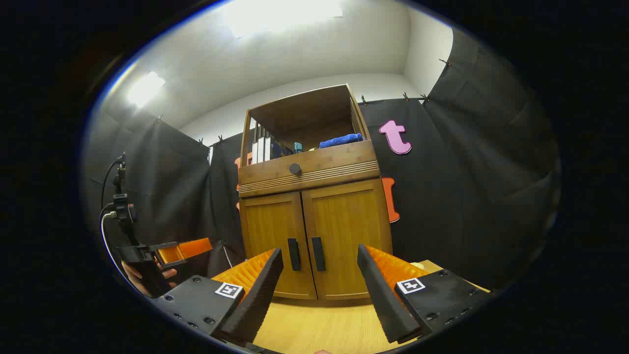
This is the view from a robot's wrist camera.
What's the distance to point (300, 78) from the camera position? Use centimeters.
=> I'd estimate 196.6 cm.
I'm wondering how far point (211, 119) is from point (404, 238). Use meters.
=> Somewhere around 3.198 m.
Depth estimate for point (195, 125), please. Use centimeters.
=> That's 219.2 cm.
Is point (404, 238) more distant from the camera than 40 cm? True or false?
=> true
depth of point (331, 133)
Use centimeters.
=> 104.2 cm.
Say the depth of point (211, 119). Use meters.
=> Its depth is about 2.121 m.
